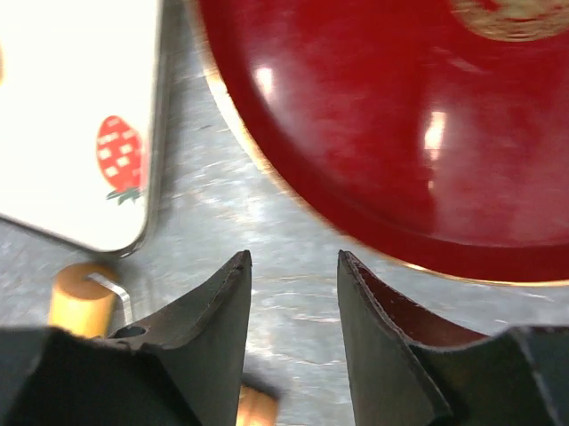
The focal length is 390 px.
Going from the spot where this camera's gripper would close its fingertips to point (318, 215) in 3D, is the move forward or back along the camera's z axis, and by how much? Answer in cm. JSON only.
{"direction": "forward", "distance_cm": 6.2}

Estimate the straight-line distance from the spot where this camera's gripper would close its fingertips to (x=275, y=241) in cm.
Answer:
10.1

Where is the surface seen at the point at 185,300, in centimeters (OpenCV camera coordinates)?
(-2.4, 2.1, 9.5)

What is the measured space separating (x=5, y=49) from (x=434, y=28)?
0.259 metres

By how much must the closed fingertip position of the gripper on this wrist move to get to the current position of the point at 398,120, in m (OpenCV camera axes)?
(0.056, -0.067, 0.051)

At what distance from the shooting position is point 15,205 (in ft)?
0.976

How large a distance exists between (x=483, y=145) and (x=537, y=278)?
0.240 ft

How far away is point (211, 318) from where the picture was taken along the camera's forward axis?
0.083 m

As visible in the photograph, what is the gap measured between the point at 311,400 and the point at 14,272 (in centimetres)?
26.8

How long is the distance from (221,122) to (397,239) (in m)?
0.123

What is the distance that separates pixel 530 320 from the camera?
0.735ft

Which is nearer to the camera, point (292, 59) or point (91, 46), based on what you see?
point (292, 59)

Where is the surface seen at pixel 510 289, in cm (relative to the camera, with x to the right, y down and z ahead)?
(13.4, 4.5, 22.0)

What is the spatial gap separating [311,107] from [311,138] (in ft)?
0.056

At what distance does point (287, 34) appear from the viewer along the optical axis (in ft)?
0.655

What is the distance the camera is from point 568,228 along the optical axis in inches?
7.82

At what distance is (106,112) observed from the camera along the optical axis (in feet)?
0.809

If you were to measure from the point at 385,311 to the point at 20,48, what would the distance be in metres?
0.278

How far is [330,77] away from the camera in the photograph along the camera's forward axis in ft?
0.664

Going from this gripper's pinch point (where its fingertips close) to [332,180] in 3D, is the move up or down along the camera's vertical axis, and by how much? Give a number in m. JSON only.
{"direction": "up", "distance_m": 0.036}

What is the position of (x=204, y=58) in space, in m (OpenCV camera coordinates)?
(-0.045, -0.087, 0.217)

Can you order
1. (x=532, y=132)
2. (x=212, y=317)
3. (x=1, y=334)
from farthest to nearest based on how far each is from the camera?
(x=532, y=132)
(x=212, y=317)
(x=1, y=334)

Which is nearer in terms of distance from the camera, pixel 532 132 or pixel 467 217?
pixel 532 132

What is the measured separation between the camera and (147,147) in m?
0.245

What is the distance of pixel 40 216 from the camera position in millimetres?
295

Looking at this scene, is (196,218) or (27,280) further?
(27,280)

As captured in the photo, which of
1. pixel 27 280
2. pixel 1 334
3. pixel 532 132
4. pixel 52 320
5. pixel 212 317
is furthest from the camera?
pixel 27 280
